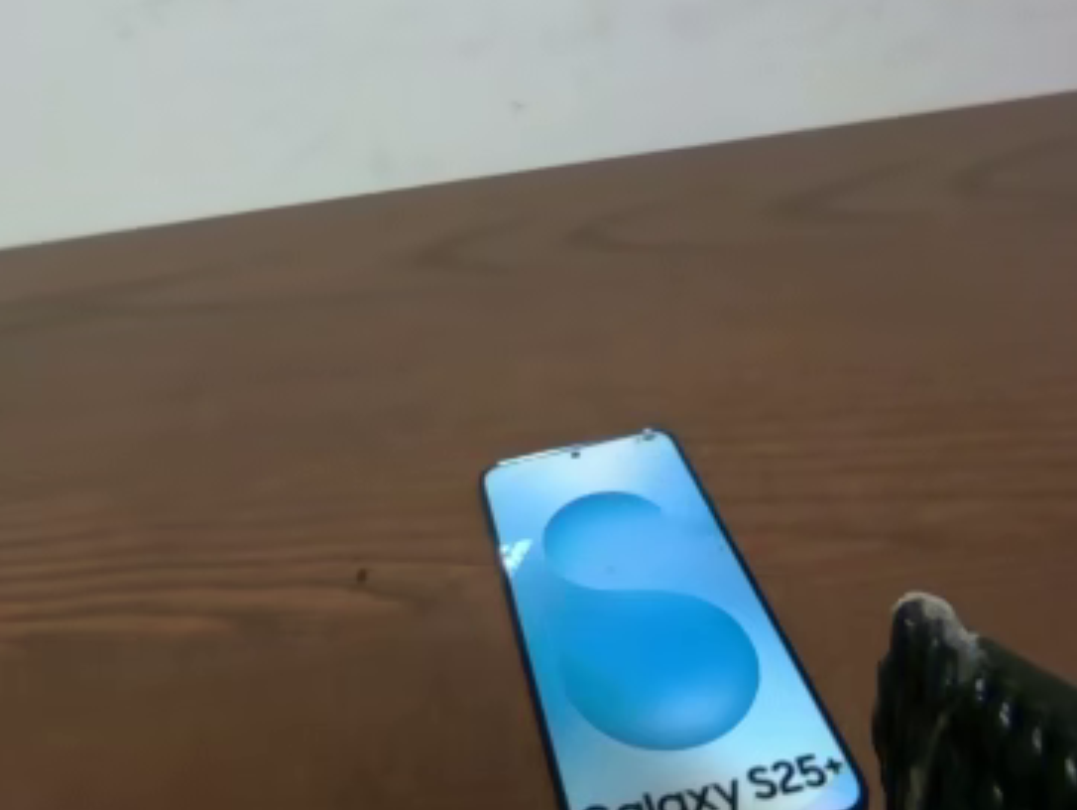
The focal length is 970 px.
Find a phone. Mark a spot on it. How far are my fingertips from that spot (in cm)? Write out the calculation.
Where the fingertips would meet: pixel (419, 671), depth ≈ 9.5 cm
Phone: pixel (703, 769), depth ≈ 25.0 cm
Ahead = object depth - fingertip depth = 25.0 - 9.5 = 15.5 cm
Right of the fingertips ≈ 7.2 cm
Down from the fingertips ≈ 8.1 cm
Total distance = √(ahead² + right² + down²) = √(15.5² + 7.2² + 8.1²) = 18.9 cm
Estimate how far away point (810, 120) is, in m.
0.596
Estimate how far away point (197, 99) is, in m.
0.596
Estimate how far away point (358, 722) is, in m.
0.290
